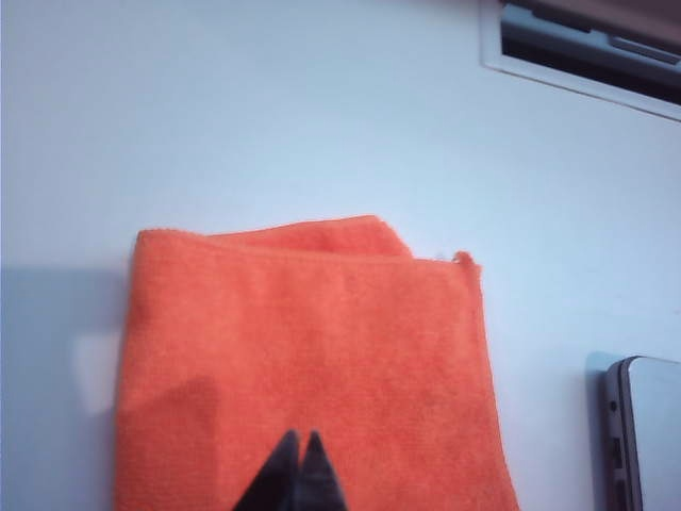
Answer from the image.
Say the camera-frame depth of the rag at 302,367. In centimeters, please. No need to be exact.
20 centimeters
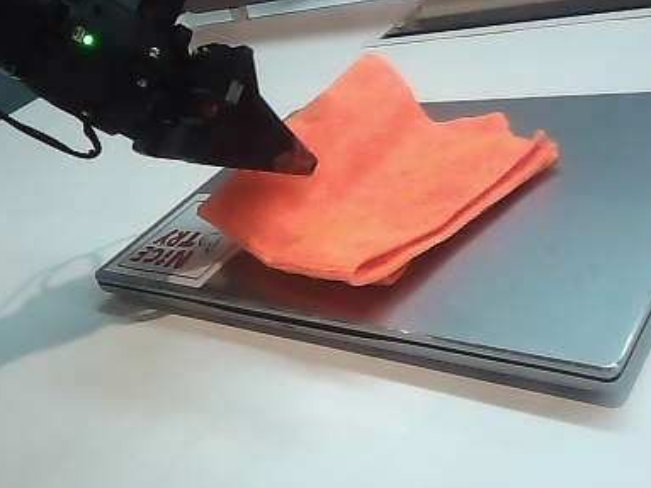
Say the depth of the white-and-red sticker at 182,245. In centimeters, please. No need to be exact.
48 centimeters
